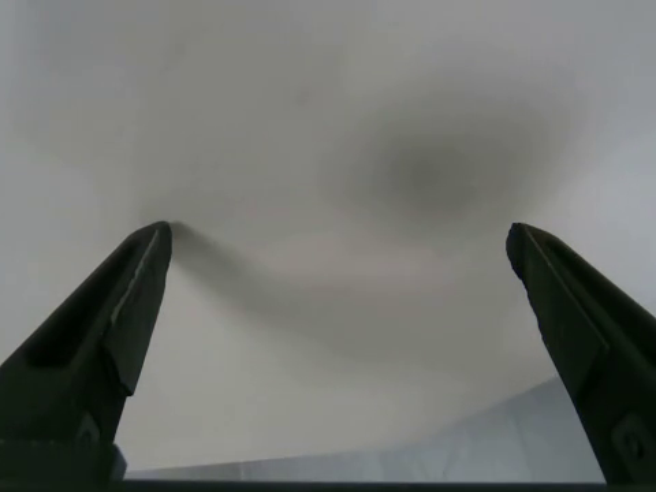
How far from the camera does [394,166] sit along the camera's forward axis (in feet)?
0.47

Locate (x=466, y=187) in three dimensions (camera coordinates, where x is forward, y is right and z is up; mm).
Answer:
(157, 48, 20)

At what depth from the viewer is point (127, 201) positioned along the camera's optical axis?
132 millimetres

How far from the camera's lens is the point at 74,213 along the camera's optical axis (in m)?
0.13

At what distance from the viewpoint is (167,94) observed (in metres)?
0.11

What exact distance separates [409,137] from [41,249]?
0.400ft

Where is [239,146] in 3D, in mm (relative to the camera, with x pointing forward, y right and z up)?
(132, -26, 29)

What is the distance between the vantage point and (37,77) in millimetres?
109

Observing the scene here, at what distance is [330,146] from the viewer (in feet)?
0.45

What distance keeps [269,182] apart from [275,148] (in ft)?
0.04

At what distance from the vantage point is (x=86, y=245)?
0.463 feet

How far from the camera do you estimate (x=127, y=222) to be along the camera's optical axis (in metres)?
0.14

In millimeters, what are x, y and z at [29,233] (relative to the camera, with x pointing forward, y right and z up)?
(136, -94, 4)

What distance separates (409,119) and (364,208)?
0.03 m

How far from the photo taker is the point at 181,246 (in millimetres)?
146
